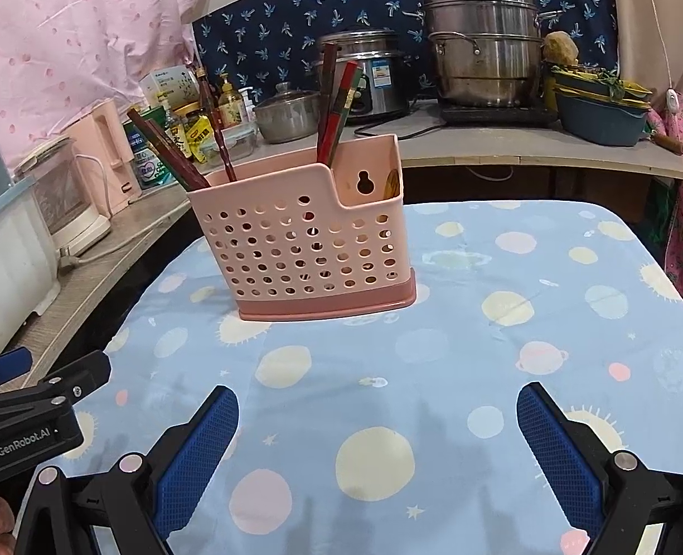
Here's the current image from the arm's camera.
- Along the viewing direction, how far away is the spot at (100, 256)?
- Its depth is about 0.449m.
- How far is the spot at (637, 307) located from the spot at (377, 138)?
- My estimate is 0.289m.
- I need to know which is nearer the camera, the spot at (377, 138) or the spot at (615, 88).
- That would be the spot at (377, 138).
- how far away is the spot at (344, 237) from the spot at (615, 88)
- Roughly 0.624m.
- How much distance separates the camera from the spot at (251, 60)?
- The depth is 1.041m.
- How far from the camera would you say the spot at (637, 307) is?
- The depth is 0.233m.
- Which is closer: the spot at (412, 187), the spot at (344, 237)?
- The spot at (344, 237) is the nearer one.
